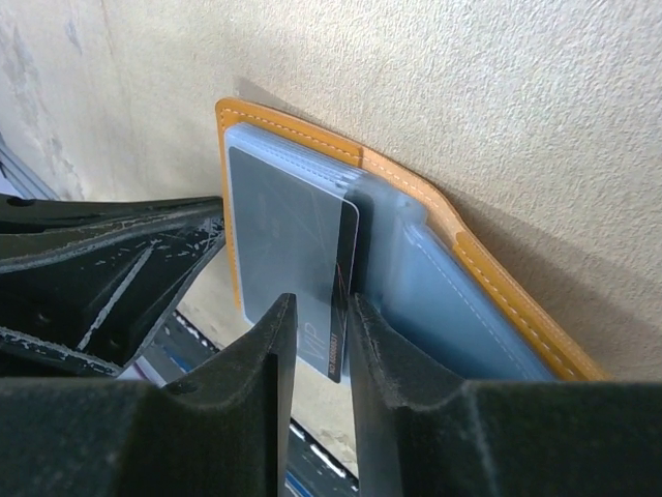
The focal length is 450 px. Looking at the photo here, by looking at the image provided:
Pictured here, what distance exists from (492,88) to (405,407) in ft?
0.24

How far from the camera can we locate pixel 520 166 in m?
0.10

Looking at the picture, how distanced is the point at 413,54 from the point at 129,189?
9.20 inches

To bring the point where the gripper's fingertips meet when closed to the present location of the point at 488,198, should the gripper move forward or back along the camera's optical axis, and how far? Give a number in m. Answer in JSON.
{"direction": "back", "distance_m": 0.041}

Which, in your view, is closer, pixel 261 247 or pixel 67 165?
pixel 261 247

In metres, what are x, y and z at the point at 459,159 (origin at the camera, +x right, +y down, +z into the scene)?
(0.031, -0.021, 0.109)

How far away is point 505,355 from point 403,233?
3.8cm

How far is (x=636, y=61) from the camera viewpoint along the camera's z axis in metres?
0.08

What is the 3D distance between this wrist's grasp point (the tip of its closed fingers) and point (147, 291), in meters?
0.08

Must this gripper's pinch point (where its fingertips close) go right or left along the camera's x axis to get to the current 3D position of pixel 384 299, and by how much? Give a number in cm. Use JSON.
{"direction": "right", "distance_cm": 1.9}

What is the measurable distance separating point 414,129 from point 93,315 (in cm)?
14.1

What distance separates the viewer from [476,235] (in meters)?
0.12

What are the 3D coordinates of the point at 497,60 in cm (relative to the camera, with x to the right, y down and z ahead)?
(3.4, -3.9, 9.3)

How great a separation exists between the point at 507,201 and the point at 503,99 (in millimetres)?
23

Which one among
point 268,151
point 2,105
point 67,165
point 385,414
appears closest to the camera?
point 385,414

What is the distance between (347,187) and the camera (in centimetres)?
12.5

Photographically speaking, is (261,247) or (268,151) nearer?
(268,151)

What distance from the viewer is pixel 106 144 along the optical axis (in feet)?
0.92

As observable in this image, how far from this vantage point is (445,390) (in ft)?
0.24

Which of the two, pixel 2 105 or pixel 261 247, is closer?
pixel 261 247

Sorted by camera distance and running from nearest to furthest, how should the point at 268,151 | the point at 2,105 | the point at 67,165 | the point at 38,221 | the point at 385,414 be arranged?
the point at 385,414, the point at 268,151, the point at 38,221, the point at 67,165, the point at 2,105

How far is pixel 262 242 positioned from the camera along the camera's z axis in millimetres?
165

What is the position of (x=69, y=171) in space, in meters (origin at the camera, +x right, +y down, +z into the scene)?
(-0.220, -0.065, 0.374)

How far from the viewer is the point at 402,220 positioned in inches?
4.60

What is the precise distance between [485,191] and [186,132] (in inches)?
5.55

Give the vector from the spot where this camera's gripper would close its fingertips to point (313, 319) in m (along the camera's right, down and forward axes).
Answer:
(-0.003, 0.008, 0.016)

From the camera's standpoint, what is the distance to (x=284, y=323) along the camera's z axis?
0.12m
